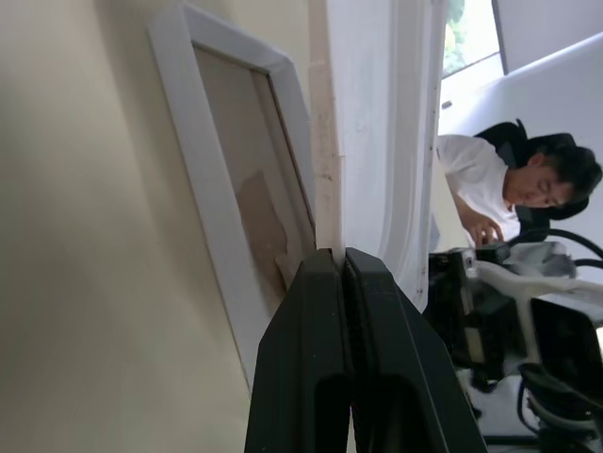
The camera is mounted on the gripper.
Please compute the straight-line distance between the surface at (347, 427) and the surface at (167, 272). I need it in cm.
9.7 centimeters

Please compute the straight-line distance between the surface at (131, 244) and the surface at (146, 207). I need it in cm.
1.7 centimeters

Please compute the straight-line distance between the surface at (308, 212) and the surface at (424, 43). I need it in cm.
11.5 centimeters

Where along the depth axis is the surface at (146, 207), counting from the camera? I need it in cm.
13.9 centimeters

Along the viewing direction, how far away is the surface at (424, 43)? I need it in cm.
15.4 centimeters

